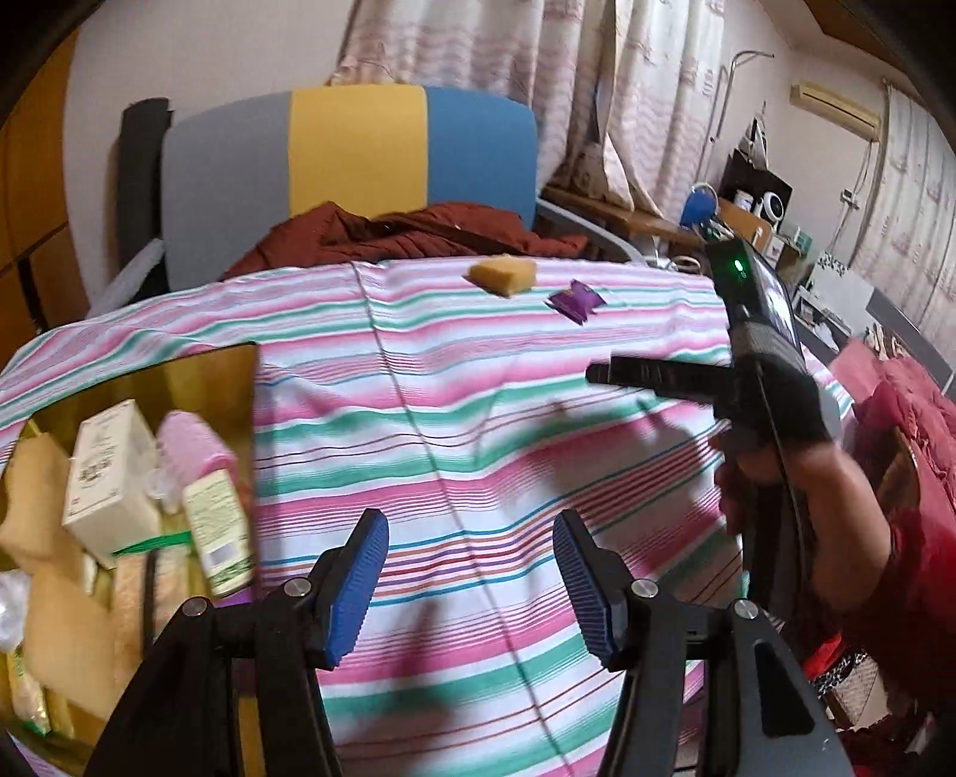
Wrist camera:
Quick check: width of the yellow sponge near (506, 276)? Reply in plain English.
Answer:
That'd be about 3.3 inches.
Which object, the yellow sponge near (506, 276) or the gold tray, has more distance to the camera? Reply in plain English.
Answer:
Looks like the yellow sponge.
